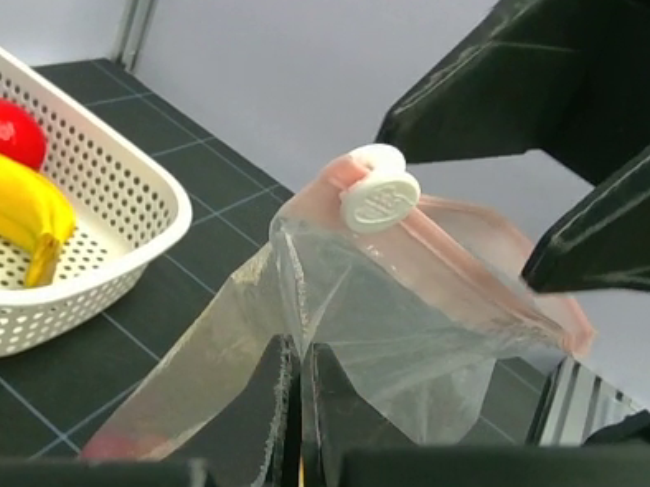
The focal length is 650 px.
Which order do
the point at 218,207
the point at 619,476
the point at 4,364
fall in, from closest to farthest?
1. the point at 619,476
2. the point at 4,364
3. the point at 218,207

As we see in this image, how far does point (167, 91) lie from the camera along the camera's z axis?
92.5cm

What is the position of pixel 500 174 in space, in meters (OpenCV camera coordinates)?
(0.199, -0.078, 0.741)

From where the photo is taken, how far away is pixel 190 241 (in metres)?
0.644

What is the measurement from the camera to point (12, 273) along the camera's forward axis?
1.649 feet

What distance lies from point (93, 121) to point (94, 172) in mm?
45

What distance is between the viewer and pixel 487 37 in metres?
0.161

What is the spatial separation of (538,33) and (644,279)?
0.068 metres

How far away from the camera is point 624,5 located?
18.3 cm

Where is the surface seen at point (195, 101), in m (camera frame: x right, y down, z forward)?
(-0.180, -0.196, 0.905)

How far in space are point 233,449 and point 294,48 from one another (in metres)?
0.779

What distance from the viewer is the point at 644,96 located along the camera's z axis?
0.186m

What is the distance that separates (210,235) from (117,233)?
0.369 feet

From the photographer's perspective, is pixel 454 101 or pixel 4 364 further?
pixel 4 364

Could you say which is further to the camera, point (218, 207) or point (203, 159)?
point (203, 159)

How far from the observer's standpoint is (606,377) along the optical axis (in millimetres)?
770

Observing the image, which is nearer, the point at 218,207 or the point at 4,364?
the point at 4,364

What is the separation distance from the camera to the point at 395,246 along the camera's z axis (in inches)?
5.57

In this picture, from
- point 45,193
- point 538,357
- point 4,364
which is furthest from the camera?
point 538,357

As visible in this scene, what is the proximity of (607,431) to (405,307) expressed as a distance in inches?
16.06

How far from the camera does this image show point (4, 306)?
37.6cm

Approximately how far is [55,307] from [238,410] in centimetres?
36.4

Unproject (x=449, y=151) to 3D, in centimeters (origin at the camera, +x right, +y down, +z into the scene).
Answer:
(3.3, -2.5, 17.5)
